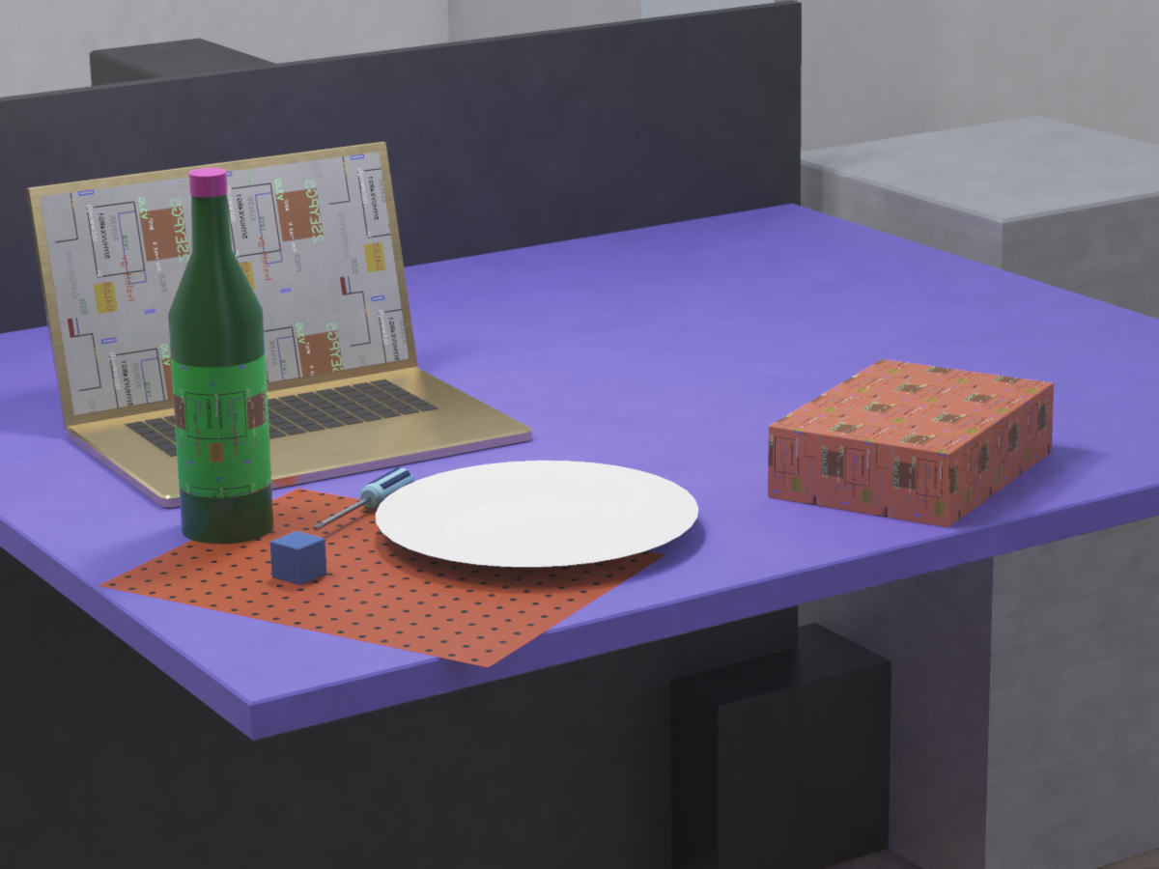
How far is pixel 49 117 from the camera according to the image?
2.980m

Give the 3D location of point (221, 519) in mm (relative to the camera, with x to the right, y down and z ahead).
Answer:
(-291, 69, 2380)

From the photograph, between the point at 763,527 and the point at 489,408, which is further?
the point at 489,408

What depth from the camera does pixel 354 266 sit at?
279.5 cm

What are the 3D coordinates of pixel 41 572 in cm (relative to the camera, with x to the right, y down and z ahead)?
(-44.1, 11.3, 239.8)

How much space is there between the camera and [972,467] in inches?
95.27

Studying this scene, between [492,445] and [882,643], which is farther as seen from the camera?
[882,643]

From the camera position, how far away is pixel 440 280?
3.187 m

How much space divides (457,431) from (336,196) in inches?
11.75

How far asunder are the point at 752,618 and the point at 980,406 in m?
1.176

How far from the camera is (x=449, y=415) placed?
2673 mm

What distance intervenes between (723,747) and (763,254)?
63.3 cm

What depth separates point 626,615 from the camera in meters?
2.226

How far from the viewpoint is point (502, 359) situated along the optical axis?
288.8cm

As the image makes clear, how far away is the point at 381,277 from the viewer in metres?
2.808

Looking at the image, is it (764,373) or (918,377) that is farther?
(764,373)

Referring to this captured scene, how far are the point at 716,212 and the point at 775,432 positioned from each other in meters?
1.031
